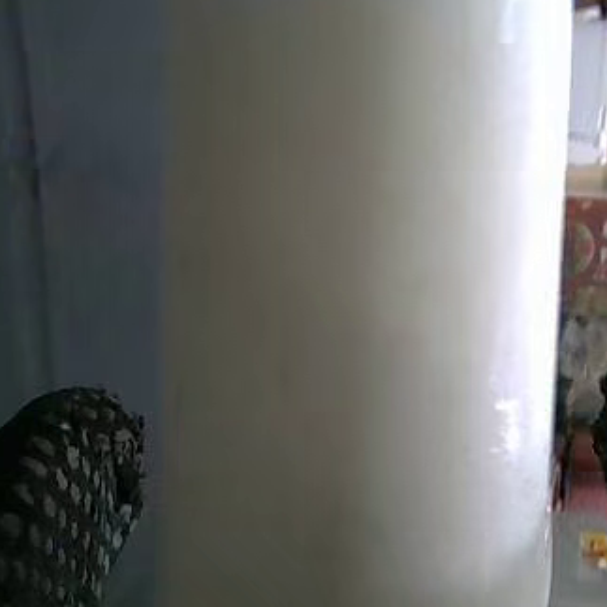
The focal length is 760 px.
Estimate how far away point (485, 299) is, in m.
0.07
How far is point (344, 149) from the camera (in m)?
0.06
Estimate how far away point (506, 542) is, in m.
0.07
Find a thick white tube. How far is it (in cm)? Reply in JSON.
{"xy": [369, 79], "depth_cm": 6.2}
